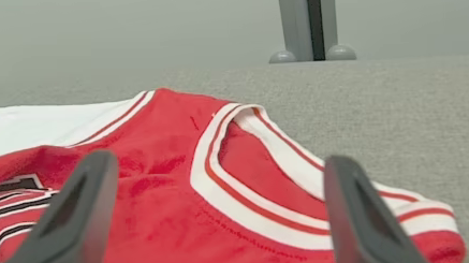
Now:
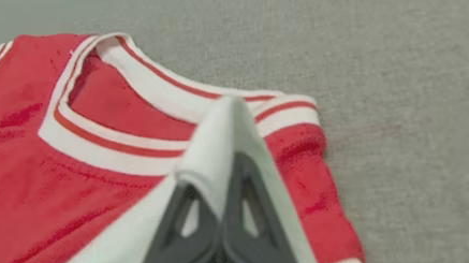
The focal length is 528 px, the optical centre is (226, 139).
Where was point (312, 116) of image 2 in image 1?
[453, 224]
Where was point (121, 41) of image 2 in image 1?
[256, 112]
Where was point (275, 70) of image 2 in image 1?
[408, 170]
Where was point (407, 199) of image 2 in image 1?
out of view
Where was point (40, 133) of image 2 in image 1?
[193, 186]
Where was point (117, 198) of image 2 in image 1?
[269, 262]
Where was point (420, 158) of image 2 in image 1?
out of view
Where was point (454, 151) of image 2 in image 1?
out of view
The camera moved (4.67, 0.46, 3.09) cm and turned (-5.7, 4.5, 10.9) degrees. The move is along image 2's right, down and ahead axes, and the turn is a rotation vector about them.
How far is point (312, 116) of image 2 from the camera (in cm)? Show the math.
Match in image 1: (453, 224)
Lens distortion: small
Corrected for the turn = (453, 224) rotated by (5.7, -4.5, -10.9) degrees = (411, 131)
Disparity in x = 411 - 312 = 99 px
Pixels from centre = 411 - 226 = 185 px
Depth = (focal length * move right - pixels from centre * move ahead) / disparity = (528 * 4.67 - 185 * 3.09) / 99 = (2465.76 - 571.65) / 99 = 1894.11 / 99 = 19.1 cm
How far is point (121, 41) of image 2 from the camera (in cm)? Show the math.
Match in image 1: (256, 112)
Lens distortion: small
Corrected for the turn = (256, 112) rotated by (5.7, -4.5, -10.9) degrees = (204, 58)
Disparity in x = 204 - 121 = 83 px
Pixels from centre = 204 - 226 = -22 px
Depth = (focal length * move right - pixels from centre * move ahead) / disparity = (528 * 4.67 - (-22) * 3.09) / 83 = (2465.76 - (-67.98)) / 83 = 2533.74 / 83 = 30.5 cm
